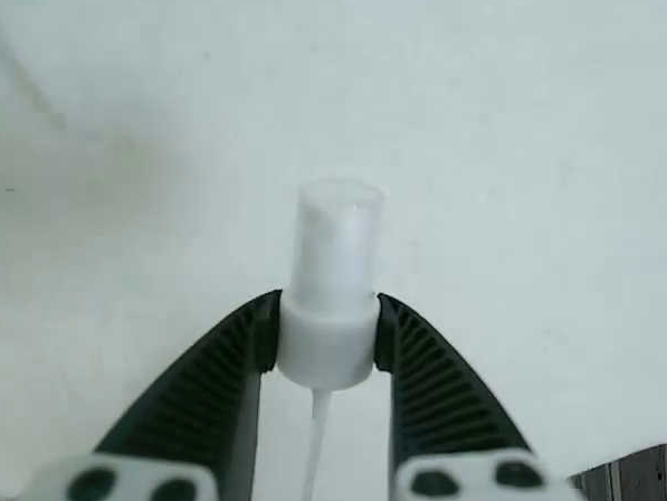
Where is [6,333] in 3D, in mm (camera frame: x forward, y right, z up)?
(205, -131, -33)

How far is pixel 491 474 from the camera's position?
76mm

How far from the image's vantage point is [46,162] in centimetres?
19.5

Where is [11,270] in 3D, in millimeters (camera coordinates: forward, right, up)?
(202, -126, -8)

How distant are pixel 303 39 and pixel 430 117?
0.06 meters

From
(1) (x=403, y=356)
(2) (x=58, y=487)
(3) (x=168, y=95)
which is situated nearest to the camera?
(2) (x=58, y=487)

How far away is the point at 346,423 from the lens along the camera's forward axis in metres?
0.23

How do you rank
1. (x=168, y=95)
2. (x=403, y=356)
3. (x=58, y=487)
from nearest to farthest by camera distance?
(x=58, y=487)
(x=403, y=356)
(x=168, y=95)

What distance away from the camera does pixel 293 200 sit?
211 mm

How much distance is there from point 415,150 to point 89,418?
18.0 centimetres

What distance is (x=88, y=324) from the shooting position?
21.0cm

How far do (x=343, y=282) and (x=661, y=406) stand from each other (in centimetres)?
23.5

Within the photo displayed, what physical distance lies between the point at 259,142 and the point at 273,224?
34mm

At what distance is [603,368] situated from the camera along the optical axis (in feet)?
0.82

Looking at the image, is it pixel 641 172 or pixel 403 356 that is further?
pixel 641 172

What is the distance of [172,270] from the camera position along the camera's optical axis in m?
0.21

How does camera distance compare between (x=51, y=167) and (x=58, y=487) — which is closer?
(x=58, y=487)

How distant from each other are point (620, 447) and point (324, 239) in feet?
0.79

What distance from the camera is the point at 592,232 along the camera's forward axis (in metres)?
0.23

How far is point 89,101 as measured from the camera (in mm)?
192

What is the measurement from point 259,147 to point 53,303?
4.10 inches

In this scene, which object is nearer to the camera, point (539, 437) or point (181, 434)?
point (181, 434)

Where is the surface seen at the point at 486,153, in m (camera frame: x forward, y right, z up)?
(0.219, 0.067, 0.042)
